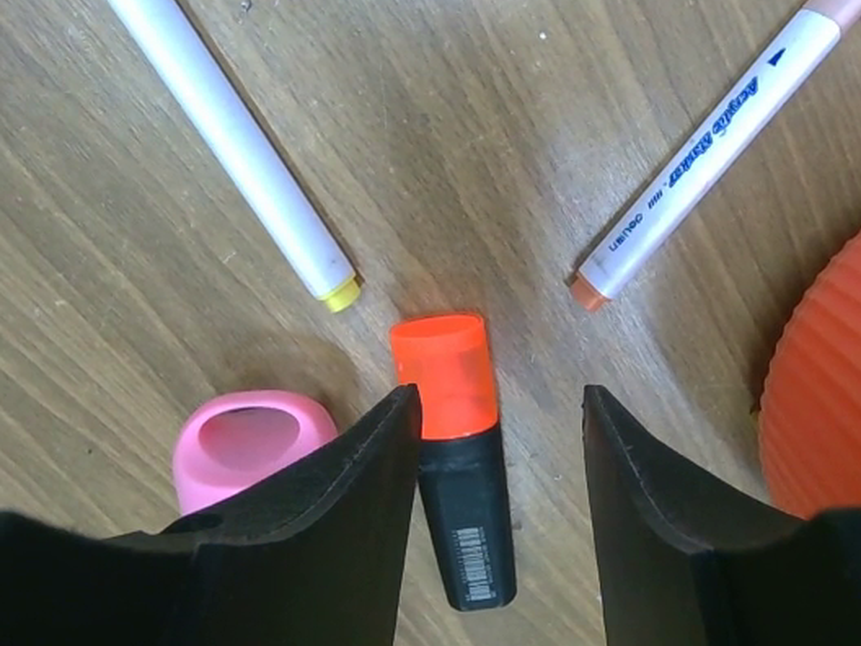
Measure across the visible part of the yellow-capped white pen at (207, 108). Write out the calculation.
Actual size: about 1.3 cm
Edge pixels: (191, 119), (236, 89)
Apparent size = sqrt((236 - 191)^2 + (119 - 89)^2) = 54 px
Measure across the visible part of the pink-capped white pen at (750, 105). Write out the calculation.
Actual size: about 1.2 cm
Edge pixels: (731, 88), (768, 121)
Apparent size = sqrt((768 - 731)^2 + (121 - 88)^2) = 50 px
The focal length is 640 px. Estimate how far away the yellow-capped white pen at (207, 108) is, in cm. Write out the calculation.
Distance = focal length * actual size / apparent size = 640 * 1.3 / 54 = 15.4 cm
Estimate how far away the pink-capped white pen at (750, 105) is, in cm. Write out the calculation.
Distance = focal length * actual size / apparent size = 640 * 1.2 / 50 = 15.4 cm
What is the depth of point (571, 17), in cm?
15.7
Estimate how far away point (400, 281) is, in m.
0.180
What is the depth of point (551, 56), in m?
0.160
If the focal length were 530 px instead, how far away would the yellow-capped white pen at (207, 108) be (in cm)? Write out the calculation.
Distance = focal length * actual size / apparent size = 530 * 1.3 / 54 = 12.8 cm
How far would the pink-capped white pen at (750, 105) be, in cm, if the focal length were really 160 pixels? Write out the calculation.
Distance = focal length * actual size / apparent size = 160 * 1.2 / 50 = 3.8 cm
